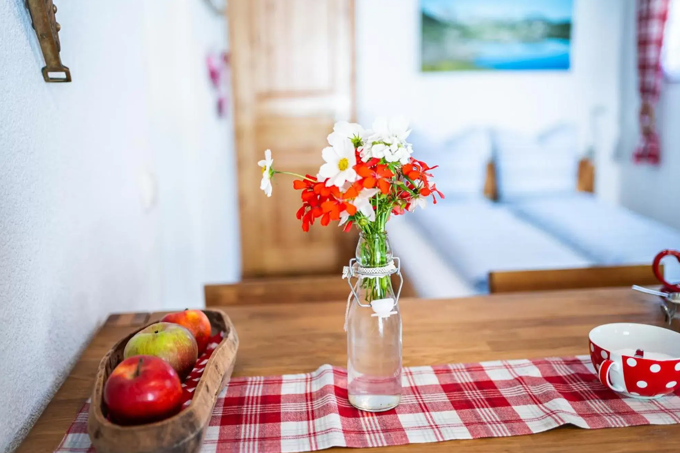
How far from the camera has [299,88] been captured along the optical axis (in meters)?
3.67

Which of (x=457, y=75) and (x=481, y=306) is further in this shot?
(x=457, y=75)

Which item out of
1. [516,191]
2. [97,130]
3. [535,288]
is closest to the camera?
[97,130]

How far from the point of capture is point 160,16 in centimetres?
198

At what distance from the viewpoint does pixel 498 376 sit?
102 cm

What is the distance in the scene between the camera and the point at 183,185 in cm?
226

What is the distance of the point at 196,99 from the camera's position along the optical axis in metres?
2.50

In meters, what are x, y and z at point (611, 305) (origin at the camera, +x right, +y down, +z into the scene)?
(0.60, 0.18, 1.33)

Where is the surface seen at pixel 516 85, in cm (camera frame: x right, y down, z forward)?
(114, -90, 386)

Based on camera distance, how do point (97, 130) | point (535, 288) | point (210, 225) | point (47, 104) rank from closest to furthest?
point (47, 104) < point (97, 130) < point (535, 288) < point (210, 225)

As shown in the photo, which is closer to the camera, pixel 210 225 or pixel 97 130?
pixel 97 130

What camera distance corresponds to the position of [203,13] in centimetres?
273

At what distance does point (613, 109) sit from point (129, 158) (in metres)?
3.44

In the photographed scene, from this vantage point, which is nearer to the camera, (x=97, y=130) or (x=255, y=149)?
(x=97, y=130)

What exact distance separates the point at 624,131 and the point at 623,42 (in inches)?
22.3

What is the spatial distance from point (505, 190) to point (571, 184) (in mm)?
403

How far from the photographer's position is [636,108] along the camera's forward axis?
383 centimetres

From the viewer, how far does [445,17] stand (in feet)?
12.2

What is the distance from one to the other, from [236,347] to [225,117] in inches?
102

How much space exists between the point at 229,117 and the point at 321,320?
2515 millimetres

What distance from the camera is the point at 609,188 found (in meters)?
4.06

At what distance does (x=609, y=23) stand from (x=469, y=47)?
923 millimetres

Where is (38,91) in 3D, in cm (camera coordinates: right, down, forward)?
(-49, -22, 98)
